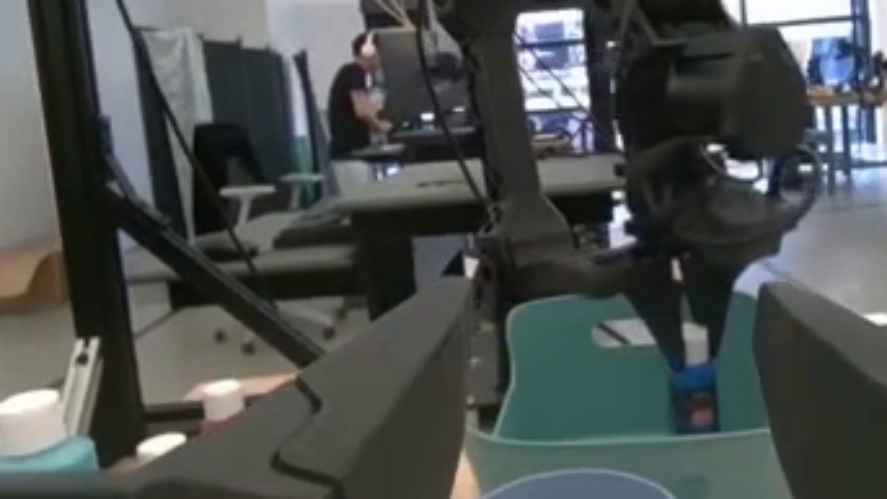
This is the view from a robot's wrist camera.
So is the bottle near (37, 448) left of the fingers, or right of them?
Left!

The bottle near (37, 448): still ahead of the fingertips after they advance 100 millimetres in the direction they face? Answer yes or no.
yes

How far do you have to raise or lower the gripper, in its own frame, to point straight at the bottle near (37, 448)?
Down by 196 millimetres

